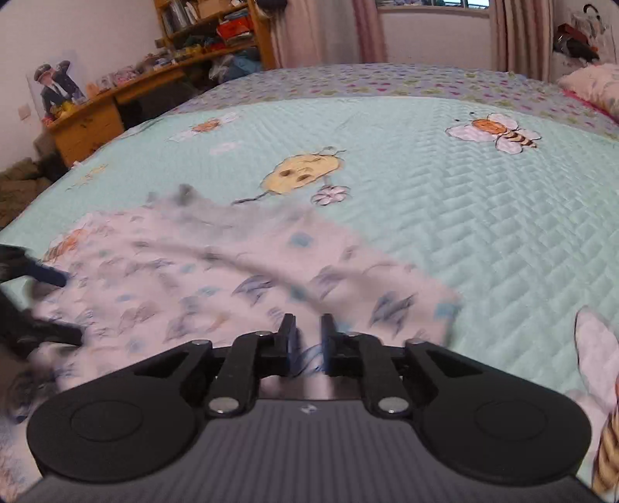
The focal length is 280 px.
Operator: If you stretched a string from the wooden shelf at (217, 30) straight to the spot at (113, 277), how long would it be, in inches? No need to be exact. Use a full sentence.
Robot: The wooden shelf at (217, 30) and the spot at (113, 277) are 89 inches apart.
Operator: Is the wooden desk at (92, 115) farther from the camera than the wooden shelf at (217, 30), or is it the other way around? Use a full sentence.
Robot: Looking at the wooden desk at (92, 115) and the wooden shelf at (217, 30), the one further back is the wooden shelf.
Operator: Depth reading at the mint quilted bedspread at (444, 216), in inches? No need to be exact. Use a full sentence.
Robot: The range from the camera to the mint quilted bedspread at (444, 216) is 9 inches.
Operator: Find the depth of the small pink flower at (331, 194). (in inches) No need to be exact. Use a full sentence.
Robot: The small pink flower at (331, 194) is at a depth of 11 inches.
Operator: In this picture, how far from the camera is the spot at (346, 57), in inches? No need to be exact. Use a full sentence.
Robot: As far as I can tell, the spot at (346, 57) is 69 inches from the camera.
